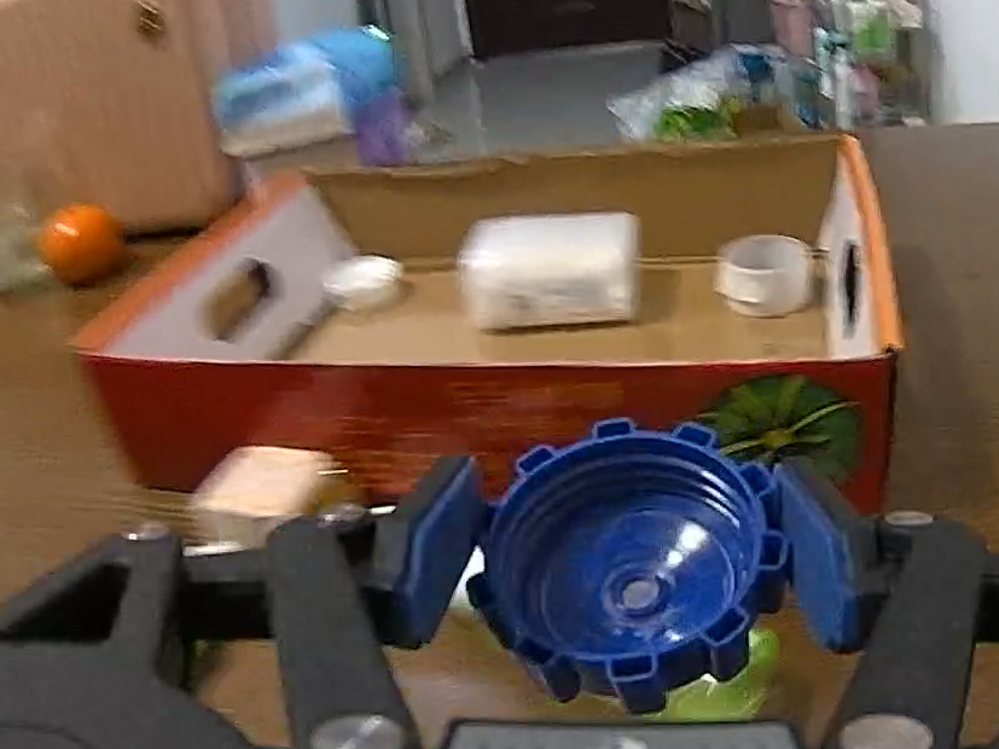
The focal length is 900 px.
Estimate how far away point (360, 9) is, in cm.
356.7
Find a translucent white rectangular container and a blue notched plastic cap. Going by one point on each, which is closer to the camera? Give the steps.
Translucent white rectangular container: at (549, 270), depth: about 44.1 cm
Blue notched plastic cap: at (639, 572), depth: about 13.2 cm
Comparison: 13.2 < 44.1
Closer to the camera: blue notched plastic cap
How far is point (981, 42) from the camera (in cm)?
166.2
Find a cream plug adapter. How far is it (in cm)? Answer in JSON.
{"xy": [259, 487], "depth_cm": 30.2}
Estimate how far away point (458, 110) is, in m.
4.103
